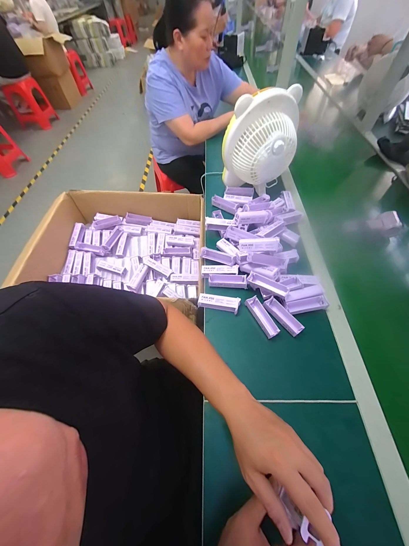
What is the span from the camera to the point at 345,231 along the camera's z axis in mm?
1306

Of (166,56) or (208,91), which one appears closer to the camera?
(166,56)

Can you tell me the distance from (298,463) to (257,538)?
11.7 centimetres

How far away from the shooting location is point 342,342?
47.3cm

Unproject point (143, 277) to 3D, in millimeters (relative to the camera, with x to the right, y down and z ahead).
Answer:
(-203, 16, 685)

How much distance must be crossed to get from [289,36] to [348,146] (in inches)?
26.07

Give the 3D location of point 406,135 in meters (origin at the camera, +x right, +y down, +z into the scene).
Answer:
(0.875, -0.594, 0.889)

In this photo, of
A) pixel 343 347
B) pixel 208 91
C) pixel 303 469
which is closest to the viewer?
pixel 303 469

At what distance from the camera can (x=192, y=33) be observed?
0.79 m

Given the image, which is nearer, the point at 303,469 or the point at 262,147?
the point at 303,469

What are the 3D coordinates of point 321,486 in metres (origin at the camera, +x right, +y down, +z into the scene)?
(0.136, 0.248, 0.240)

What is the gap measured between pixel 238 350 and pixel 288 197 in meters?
0.52

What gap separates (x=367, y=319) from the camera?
120.1cm

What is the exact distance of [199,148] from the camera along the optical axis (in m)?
1.16

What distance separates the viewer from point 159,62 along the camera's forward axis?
85.8cm

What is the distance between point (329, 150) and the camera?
1.27m

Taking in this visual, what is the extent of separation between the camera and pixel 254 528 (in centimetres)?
26.8

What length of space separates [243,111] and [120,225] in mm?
566

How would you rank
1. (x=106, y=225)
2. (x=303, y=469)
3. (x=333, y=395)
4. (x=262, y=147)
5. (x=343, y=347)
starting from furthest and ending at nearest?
1. (x=106, y=225)
2. (x=262, y=147)
3. (x=343, y=347)
4. (x=333, y=395)
5. (x=303, y=469)

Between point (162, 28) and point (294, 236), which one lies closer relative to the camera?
point (294, 236)

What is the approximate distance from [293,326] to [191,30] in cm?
111.1

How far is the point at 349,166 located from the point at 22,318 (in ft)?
5.09

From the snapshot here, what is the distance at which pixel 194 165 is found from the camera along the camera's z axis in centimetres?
120.3
